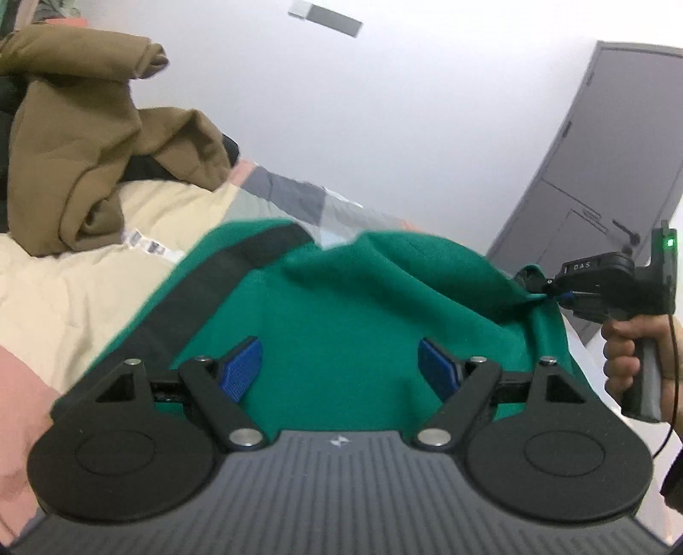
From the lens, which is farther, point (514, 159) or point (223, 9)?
point (514, 159)

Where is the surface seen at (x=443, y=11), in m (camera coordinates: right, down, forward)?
(0.517, -1.285, 1.129)

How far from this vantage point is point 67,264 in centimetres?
23.6

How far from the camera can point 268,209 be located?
1.801ft

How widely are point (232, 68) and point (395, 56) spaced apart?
2.626ft

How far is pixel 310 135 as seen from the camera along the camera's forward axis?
1.491m

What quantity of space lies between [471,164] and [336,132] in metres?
0.758

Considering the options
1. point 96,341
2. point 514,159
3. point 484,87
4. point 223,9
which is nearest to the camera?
point 96,341

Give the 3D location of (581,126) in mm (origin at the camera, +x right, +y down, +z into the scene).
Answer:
(1365, -804, 1268)

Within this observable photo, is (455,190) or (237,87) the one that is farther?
(455,190)

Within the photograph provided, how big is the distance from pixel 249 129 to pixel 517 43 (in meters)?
1.528

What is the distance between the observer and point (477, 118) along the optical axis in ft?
4.739

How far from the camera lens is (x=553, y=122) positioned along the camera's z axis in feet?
4.648

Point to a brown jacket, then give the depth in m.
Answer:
(81, 141), 0.260 m

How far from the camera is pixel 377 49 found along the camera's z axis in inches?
49.61

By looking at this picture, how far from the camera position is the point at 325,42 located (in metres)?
1.234

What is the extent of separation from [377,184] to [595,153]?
1.225 m

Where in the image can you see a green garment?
(342, 308)

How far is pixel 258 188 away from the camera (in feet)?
1.918
